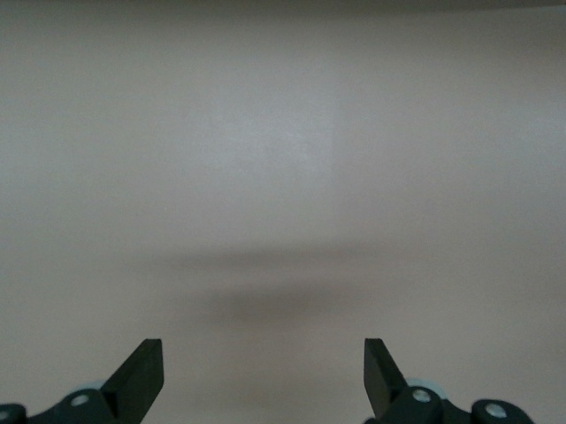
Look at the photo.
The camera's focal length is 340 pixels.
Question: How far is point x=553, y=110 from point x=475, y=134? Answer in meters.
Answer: 0.138

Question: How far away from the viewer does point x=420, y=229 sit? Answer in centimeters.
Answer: 57.4

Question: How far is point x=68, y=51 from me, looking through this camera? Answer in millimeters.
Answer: 534

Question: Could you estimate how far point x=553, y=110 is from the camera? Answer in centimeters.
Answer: 56.9

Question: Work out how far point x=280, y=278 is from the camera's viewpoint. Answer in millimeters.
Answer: 570

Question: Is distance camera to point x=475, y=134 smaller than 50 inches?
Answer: yes

